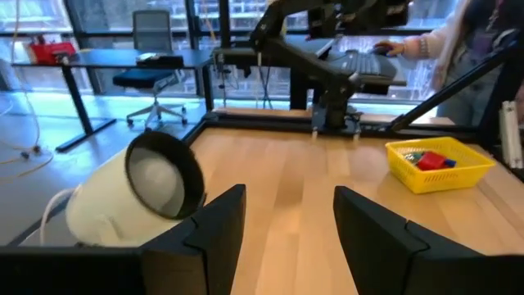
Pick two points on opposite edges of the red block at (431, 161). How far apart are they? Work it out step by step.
Actual span ≈ 4.9 cm
Edge pixels: (418, 161), (444, 161)
Span in the image = 444 - 418 = 26 px
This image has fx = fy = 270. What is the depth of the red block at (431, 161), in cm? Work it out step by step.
Distance = focal length * actual span / span in the image = 270 * 4.9 / 26 = 50.9 cm
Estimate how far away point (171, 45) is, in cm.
295.7
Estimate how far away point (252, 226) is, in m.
0.421
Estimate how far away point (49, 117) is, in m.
3.219
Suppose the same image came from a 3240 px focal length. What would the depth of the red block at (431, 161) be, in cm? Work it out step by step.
Distance = focal length * actual span / span in the image = 3240 * 4.9 / 26 = 610.6 cm
